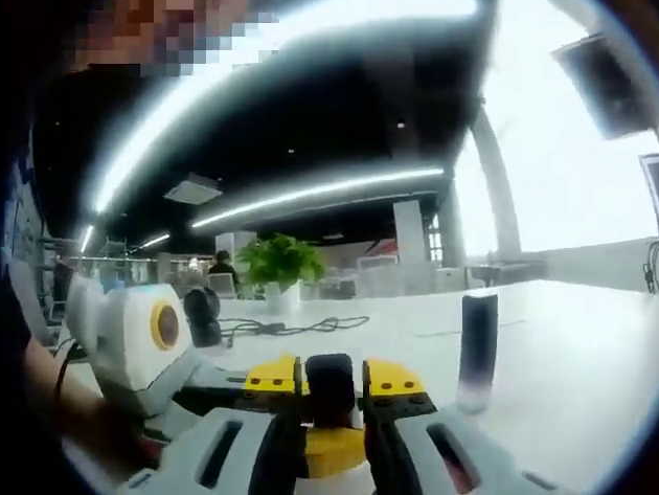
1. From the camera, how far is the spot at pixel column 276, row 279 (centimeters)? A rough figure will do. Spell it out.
eighty-four centimetres
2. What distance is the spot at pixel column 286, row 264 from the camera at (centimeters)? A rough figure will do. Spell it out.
eighty-four centimetres
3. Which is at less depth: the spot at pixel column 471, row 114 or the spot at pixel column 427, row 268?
the spot at pixel column 427, row 268
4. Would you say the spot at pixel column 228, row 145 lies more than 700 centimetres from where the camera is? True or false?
false
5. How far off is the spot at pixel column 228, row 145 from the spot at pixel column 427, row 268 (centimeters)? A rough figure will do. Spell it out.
three hundred centimetres
